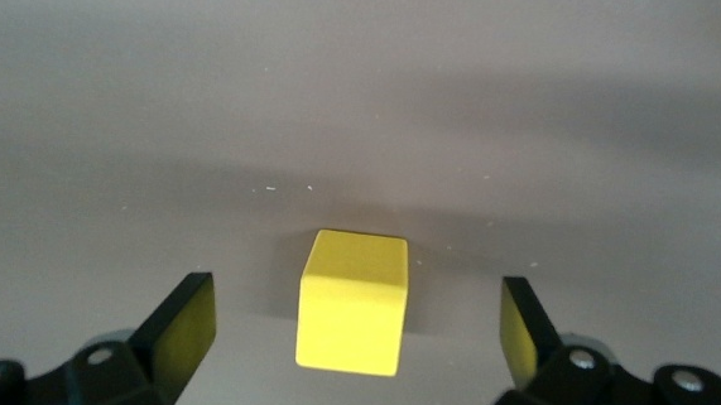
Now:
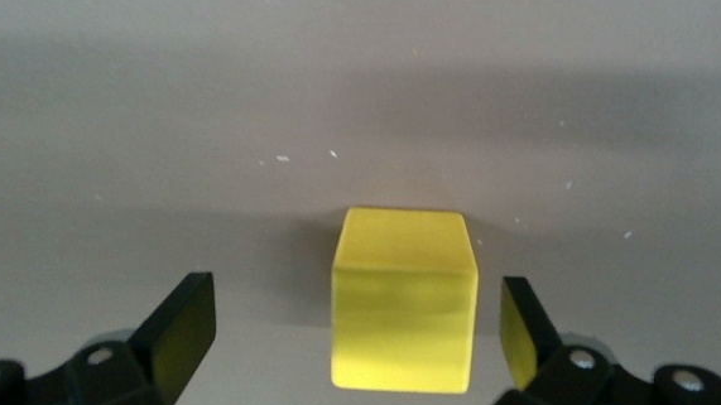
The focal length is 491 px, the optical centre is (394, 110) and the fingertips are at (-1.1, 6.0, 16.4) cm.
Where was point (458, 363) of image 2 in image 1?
[390, 355]
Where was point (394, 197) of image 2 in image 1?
[355, 223]
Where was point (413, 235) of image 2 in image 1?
[365, 256]
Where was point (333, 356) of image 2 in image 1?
[298, 343]
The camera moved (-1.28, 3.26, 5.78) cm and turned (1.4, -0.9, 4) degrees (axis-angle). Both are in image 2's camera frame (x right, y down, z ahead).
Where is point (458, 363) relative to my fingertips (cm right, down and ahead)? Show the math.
Match in image 1: (390, 355)
Lens distortion: small
Without the rotation = (390, 355) rotated by (-1.4, 0.9, -4) degrees = (415, 370)
Shift in x = 415 - 458 = -43 px
Pixels from centre = 415 - 394 = 21 px
Depth = (focal length * move right - pixels from centre * move ahead) / shift = (491 * (-1.28) - 21 * 5.78) / (-43) = (-628.48 - 121.38) / (-43) = -749.86 / (-43) = 17.4 cm
Right of the camera = (x - centre x) * depth / focal length = (458 - 394) * 17.4 / 491 = 2.3 cm
Down from the camera = (y - centre y) * depth / focal length = (363 - 110) * 17.4 / 491 = 9.0 cm
From the fingertips = (right, down, depth) - fingertips = (2.3, 9.0, 17.4) - (-1.1, 6.0, 16.4) = (3.4, 3.0, 1.0) cm
Is that point where the fingertips would close? no
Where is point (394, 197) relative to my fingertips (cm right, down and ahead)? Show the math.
Match in image 1: (355, 223)
Lens distortion: small
Without the rotation = (355, 223) rotated by (-1.4, 0.9, -4) degrees = (371, 238)
Shift in y = 238 - 197 = 41 px
Pixels from centre = 238 - 110 = 128 px
Depth = (focal length * move down - pixels from centre * move ahead) / shift = (491 * 3.26 - 128 * 5.78) / 41 = (1600.66 - 739.84) / 41 = 860.82 / 41 = 21.0 cm
Right of the camera = (x - centre x) * depth / focal length = (394 - 394) * 21.0 / 491 = 0.0 cm
Down from the camera = (y - centre y) * depth / focal length = (197 - 110) * 21.0 / 491 = 3.7 cm
From the fingertips = (right, down, depth) - fingertips = (0.0, 3.7, 21.0) - (-1.1, 6.0, 16.4) = (1.1, -2.3, 4.6) cm
Is that point where the fingertips would close? no
